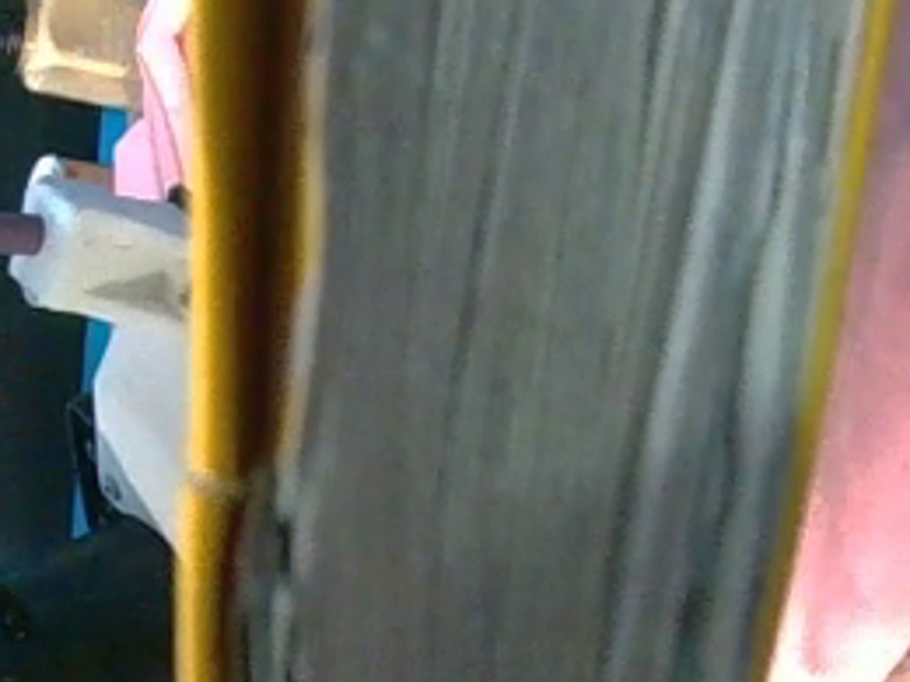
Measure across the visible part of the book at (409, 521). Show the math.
Actual size ≈ 2.4 cm
Edge pixels: (182, 518), (797, 527)
Apparent size = √((797 - 182)² + (527 - 518)²) = 615 px
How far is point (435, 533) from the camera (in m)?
0.050
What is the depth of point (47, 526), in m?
0.847
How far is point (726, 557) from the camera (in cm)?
5.2
